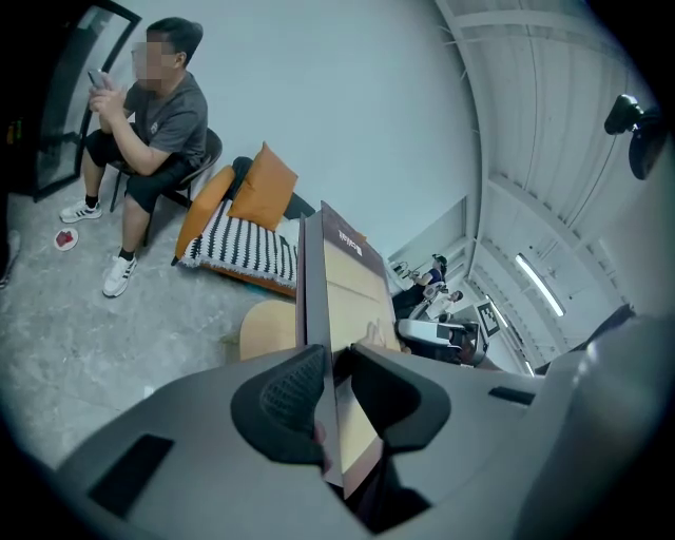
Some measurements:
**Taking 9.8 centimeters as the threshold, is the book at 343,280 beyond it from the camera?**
yes

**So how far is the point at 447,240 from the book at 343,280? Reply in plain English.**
The straight-line distance between the point at 447,240 and the book at 343,280 is 408 centimeters.

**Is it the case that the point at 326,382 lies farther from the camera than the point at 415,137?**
no

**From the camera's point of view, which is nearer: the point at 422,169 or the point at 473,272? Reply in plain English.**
From the camera's viewpoint, the closer of the point at 422,169 and the point at 473,272 is the point at 422,169.

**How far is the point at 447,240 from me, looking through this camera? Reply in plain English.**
Relative to the camera, the point at 447,240 sits at a depth of 326 centimeters.

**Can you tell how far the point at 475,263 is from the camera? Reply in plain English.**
The point at 475,263 lies at roughly 414 centimeters from the camera.

